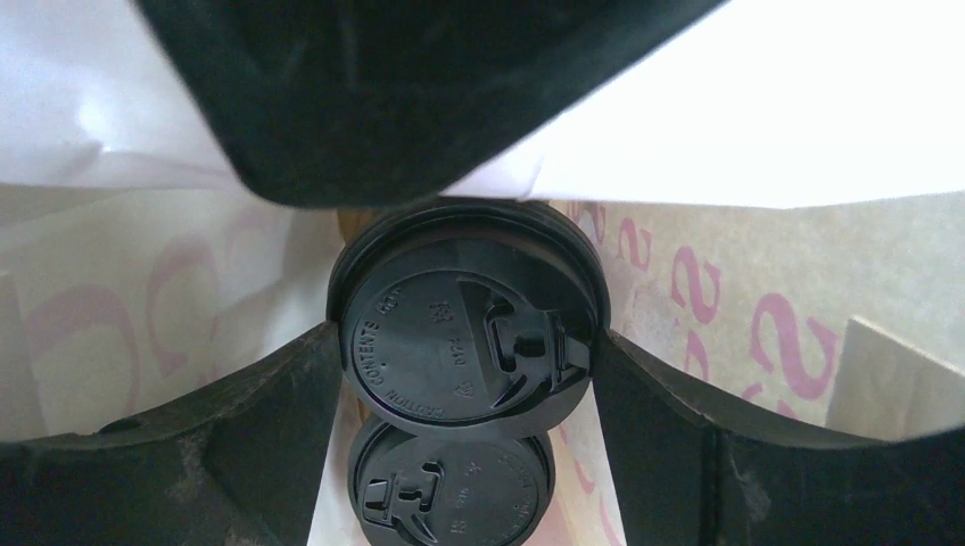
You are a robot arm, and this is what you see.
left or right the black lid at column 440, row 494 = Left.
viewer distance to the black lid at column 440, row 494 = 7.0 in.
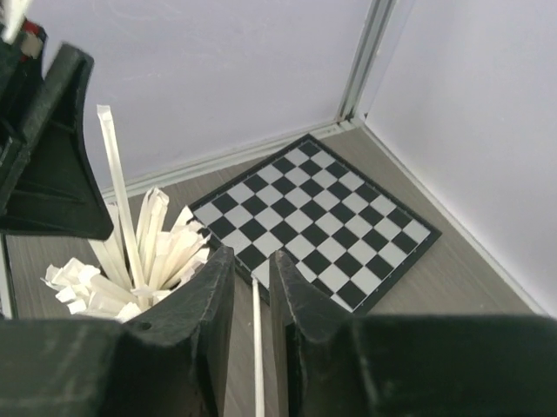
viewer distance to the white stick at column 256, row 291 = 21.8 in.
